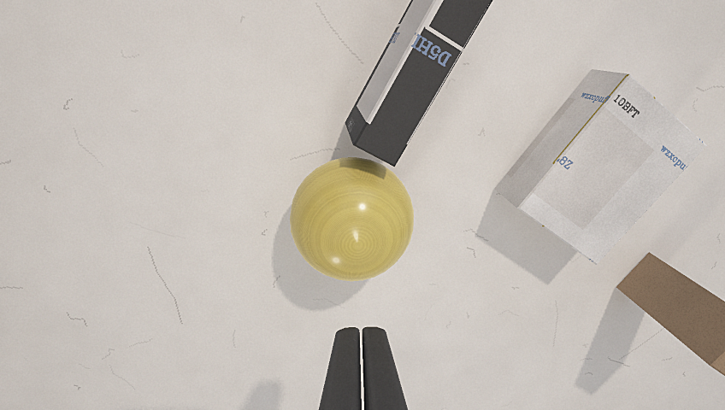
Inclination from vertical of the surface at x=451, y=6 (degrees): 90°
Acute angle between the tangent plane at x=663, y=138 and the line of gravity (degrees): 90°
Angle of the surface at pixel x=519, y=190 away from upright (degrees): 0°
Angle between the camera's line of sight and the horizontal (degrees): 69°
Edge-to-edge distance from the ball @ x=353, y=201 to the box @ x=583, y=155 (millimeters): 50 mm
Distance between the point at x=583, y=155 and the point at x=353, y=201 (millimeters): 110 mm
